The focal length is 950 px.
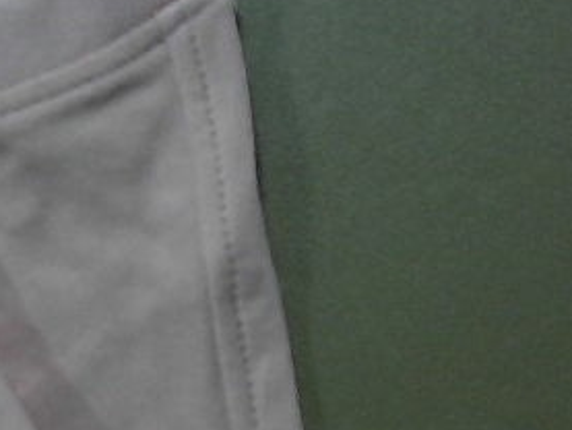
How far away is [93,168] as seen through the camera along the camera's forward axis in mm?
161

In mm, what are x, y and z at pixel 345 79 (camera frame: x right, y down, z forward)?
(10, -23, 162)

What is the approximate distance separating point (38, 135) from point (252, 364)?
0.054 m

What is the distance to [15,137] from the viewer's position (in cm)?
16.2

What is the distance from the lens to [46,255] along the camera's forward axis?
161 millimetres

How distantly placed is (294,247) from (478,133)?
0.036 m

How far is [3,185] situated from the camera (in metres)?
0.161

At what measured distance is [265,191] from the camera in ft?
0.531

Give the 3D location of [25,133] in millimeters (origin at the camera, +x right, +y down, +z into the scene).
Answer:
(-45, -14, 162)

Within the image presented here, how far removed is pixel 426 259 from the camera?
0.526 feet

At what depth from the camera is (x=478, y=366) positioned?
0.159m

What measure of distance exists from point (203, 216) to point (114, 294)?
0.020 metres

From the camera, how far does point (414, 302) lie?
0.160 metres

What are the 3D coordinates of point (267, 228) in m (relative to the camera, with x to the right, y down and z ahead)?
(-0.003, 0.002, 0.161)

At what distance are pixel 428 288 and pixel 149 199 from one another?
0.049 metres

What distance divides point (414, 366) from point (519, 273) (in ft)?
0.076

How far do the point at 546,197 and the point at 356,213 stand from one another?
31 mm

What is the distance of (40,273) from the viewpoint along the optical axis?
160 millimetres
